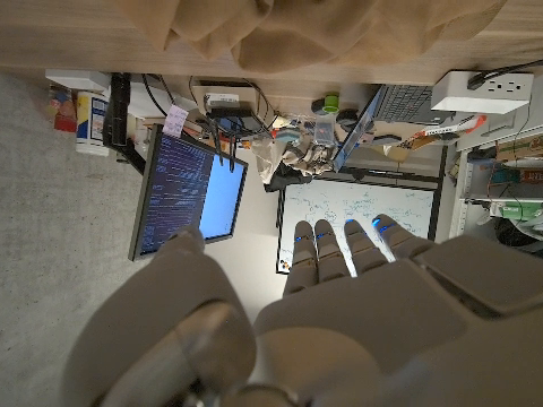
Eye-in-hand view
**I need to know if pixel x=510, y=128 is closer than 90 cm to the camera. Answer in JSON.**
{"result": false}

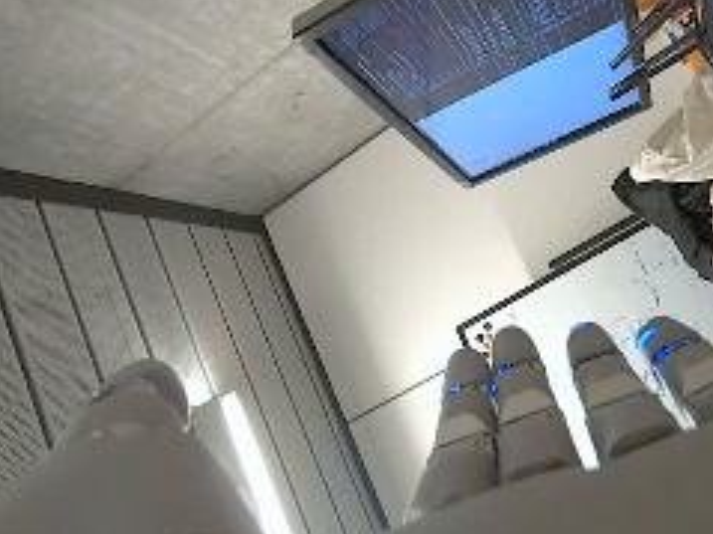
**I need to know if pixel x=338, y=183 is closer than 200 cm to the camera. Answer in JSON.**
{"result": false}

